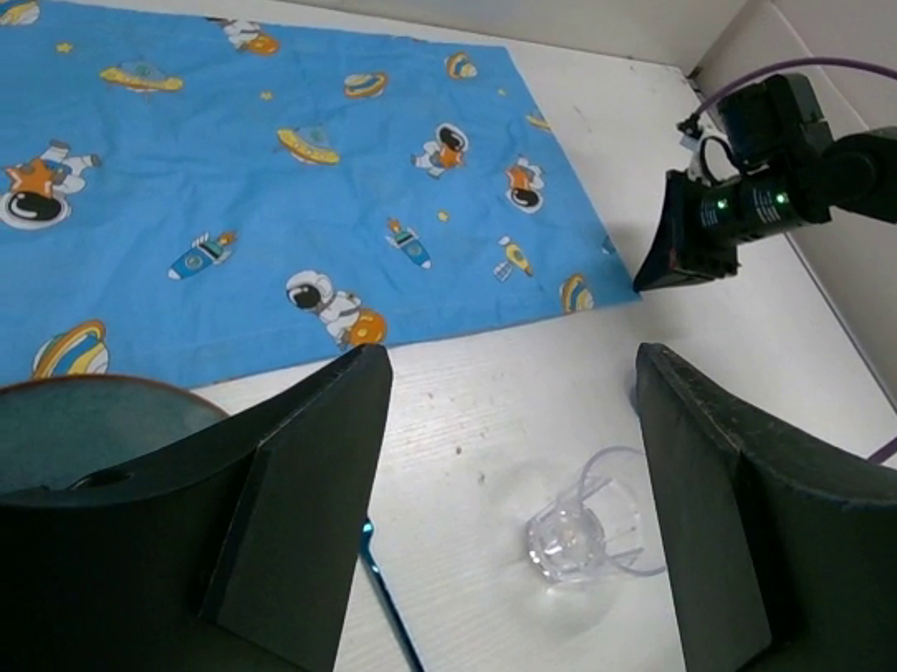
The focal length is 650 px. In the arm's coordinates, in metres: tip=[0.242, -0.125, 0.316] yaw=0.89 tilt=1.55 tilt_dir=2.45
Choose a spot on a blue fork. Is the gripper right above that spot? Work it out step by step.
Blue fork: pixel (381, 588)
Spot straight below the gripper: (278, 606)
Offset right in the picture ≈ 0.060 m
Offset up in the picture ≈ 0.016 m
Picture right, in the arm's axes = (cos(yaw), sin(yaw)) = (cos(0.89), sin(0.89)) = (0.629, 0.777)
Picture up, in the arm's axes = (-sin(yaw), cos(yaw)) = (-0.777, 0.629)
Move = offset right × picture right + offset up × picture up = 0.060 × (0.629, 0.777) + 0.016 × (-0.777, 0.629) = (0.025, 0.057) m
Target = tip + move = (0.242, -0.125) + (0.025, 0.057) = (0.267, -0.068) m
Distance to move = √(0.025² + 0.057²) = 0.062 m
Lined up (within 0.02 m)? 0.062 ≥ 0.02, so no
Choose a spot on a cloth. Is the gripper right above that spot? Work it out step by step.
Cloth: pixel (237, 199)
Spot straight below the gripper: (278, 606)
Offset right in the picture ≈ -0.096 m
Offset up in the picture ≈ 0.281 m
Picture right, in the arm's axes = (cos(yaw), sin(yaw)) = (cos(0.89), sin(0.89)) = (0.629, 0.777)
Picture up, in the arm's axes = (-sin(yaw), cos(yaw)) = (-0.777, 0.629)
Move = offset right × picture right + offset up × picture up = -0.096 × (0.629, 0.777) + 0.281 × (-0.777, 0.629) = (-0.279, 0.102) m
Target = tip + move = (0.242, -0.125) + (-0.279, 0.102) = (-0.037, -0.023) m
Distance to move = √((-0.279)² + 0.102²) = 0.297 m
Lined up (within 0.02 m)? 0.297 ≥ 0.02, so no
